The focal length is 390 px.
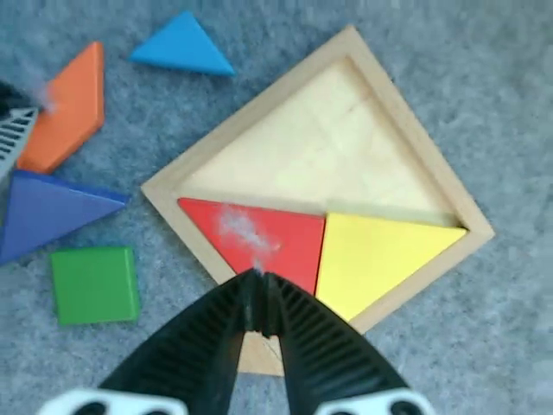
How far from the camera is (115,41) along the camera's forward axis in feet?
0.578

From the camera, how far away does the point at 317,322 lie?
10.1cm

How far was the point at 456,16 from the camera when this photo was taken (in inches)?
7.24

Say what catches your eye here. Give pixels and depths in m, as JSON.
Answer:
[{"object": "square wooden tray", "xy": [252, 108], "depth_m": 0.175}, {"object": "yellow triangle", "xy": [380, 254], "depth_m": 0.185}, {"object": "red triangle", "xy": [259, 238], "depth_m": 0.181}]

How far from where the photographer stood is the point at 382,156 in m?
0.188

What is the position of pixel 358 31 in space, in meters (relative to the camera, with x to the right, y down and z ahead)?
(0.033, -0.082, 0.182)

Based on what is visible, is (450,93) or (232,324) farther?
(450,93)

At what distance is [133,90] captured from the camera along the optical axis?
0.588 ft

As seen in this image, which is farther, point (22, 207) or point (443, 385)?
point (443, 385)

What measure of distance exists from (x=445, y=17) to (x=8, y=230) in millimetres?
220

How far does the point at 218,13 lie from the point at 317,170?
3.32 inches

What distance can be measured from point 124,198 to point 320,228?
0.092m

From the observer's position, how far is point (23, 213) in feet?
0.552

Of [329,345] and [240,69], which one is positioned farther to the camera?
[240,69]

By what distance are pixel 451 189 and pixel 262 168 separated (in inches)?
3.55

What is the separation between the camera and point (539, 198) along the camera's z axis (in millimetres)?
197

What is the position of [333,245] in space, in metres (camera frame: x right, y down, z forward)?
(0.022, 0.018, 0.183)

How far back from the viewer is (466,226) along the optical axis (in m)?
0.189
